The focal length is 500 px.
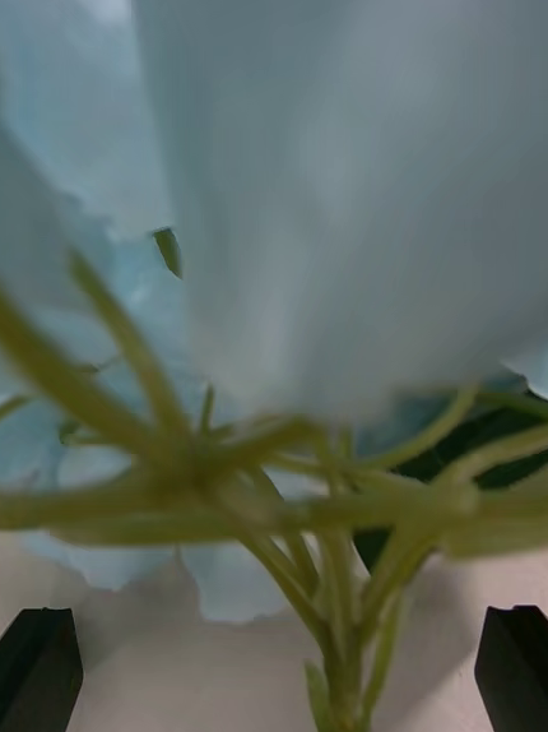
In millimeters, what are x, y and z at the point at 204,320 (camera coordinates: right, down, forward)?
(-15, -10, 111)

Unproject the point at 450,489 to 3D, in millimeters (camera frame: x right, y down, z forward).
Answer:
(38, 26, 107)

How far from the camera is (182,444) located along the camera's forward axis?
10.4cm

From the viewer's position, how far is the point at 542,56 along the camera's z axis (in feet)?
0.389

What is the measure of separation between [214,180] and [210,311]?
0.030 m

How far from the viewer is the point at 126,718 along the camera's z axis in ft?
0.337

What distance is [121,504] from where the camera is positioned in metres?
0.102

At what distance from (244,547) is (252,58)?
109mm

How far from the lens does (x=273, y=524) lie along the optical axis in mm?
103

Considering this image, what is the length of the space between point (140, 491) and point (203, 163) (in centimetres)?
7.4

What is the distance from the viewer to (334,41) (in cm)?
11.5

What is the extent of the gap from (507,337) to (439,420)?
1.03 inches

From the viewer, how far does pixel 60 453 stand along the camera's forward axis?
10.5 centimetres

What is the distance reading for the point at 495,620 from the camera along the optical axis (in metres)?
0.096

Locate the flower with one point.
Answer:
(351, 221)
